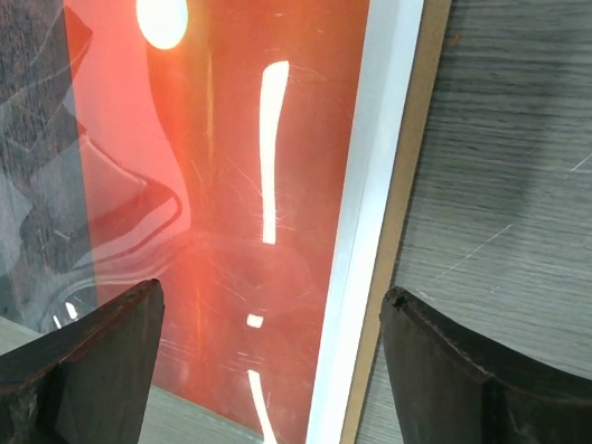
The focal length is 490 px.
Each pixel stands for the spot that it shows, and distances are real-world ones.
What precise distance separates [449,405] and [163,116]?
0.522 ft

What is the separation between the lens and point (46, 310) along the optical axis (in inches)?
11.50

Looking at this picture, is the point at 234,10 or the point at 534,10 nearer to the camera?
the point at 534,10

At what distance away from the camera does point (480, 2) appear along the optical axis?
146 mm

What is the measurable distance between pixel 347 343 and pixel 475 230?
0.074 meters

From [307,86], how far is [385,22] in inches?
1.32

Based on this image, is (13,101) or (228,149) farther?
(13,101)

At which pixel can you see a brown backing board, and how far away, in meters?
[398, 187], 0.176 meters

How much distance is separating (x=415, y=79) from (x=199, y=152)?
0.091 m

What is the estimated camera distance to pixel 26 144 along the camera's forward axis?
0.792ft

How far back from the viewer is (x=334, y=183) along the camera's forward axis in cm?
18.3

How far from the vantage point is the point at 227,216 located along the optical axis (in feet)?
0.684

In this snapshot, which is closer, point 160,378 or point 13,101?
point 13,101

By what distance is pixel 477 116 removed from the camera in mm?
159

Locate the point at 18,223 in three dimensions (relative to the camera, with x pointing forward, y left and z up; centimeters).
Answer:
(26.9, 15.8, -0.1)

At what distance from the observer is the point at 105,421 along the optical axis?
10.1 centimetres

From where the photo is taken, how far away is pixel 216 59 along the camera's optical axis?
7.19 inches

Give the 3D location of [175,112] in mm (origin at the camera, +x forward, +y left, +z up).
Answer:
(199, 50, 45)
